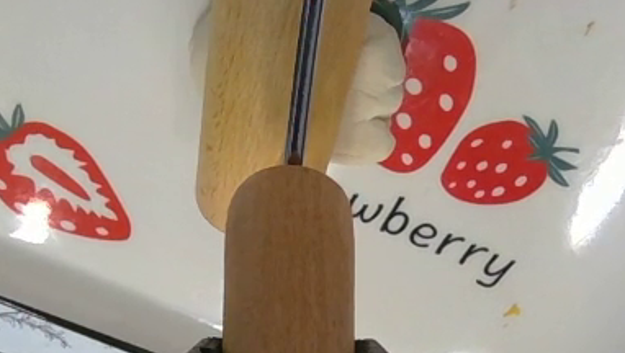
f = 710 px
What depth does the camera see the spot at column 254, row 133 at? ~0.191 m.
At what distance from the camera does the spot at column 136, row 146 appear? ~0.254 m.
Camera distance of the spot at column 339, row 314? ~0.135 m.
